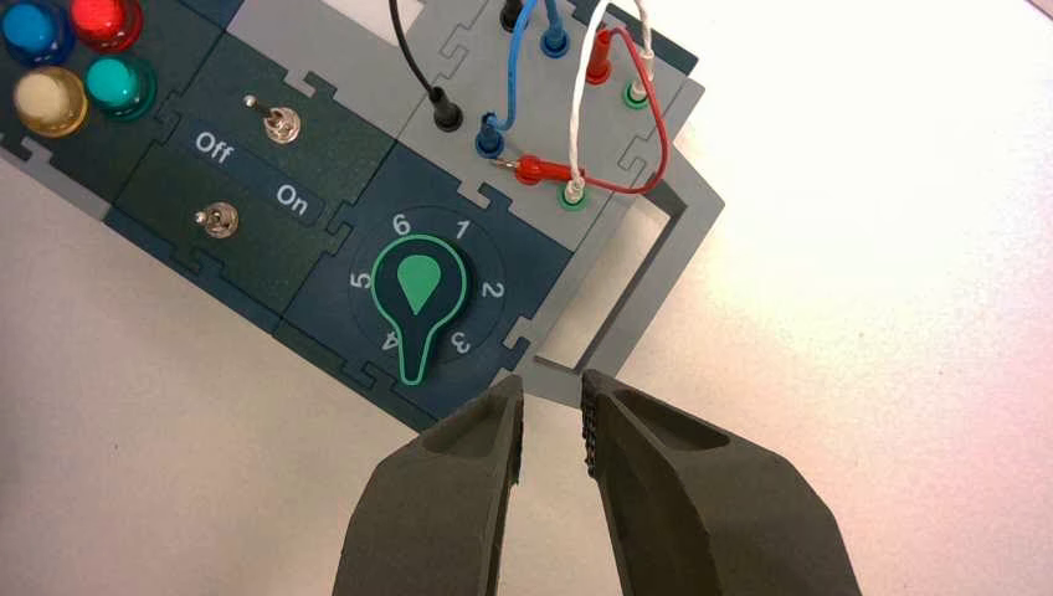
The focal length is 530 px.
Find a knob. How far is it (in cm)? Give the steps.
Location: (49, 90)
Edges: (50, 67), (50, 137)
Size in the image = 137 - 67 = 70 px
Real size: about 3.2 cm
Depth = focal length * real size / size in the image = 530 * 3.2 / 70 = 24.2 cm
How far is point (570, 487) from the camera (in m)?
0.33
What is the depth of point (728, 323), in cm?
33.6
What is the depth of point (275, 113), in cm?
24.7
